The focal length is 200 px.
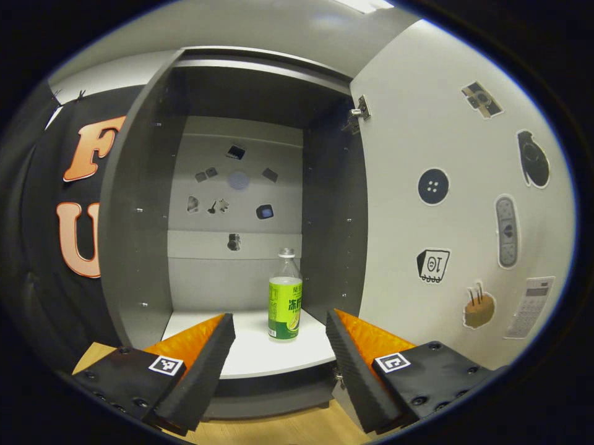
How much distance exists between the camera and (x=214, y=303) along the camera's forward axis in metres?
0.45

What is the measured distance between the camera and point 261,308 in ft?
1.63

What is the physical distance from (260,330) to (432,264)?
0.36m

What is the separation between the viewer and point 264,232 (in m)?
0.51

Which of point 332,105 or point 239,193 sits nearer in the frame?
point 332,105

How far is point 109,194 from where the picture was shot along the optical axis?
143mm

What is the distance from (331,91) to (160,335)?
2.190 ft

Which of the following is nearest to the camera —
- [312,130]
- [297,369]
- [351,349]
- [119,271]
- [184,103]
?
[351,349]

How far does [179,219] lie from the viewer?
16.68 inches

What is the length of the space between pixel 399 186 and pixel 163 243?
18.72 inches

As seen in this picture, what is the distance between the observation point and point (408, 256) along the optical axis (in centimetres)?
23.4

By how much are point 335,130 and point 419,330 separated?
1.530ft

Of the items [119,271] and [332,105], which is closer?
[119,271]

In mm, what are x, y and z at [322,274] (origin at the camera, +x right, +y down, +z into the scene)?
(59, 134, 438)

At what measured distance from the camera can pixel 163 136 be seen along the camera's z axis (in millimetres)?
286

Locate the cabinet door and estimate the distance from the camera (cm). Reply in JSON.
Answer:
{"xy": [440, 204], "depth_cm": 19.3}

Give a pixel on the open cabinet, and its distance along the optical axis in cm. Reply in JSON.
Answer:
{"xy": [143, 204], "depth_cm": 24.7}

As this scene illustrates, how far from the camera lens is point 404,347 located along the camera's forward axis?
0.08 metres

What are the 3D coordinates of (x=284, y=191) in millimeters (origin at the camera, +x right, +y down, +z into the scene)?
(-35, -98, 549)

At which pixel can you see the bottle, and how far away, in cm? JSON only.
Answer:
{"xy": [284, 297], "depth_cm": 32.7}
